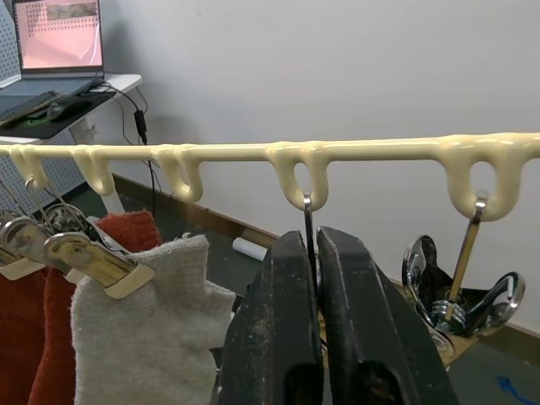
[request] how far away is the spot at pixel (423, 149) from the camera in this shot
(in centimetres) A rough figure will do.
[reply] 9 cm.
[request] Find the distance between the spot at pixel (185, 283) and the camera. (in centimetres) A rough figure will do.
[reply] 18 cm.
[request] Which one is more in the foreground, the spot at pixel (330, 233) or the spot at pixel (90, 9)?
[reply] The spot at pixel (330, 233).
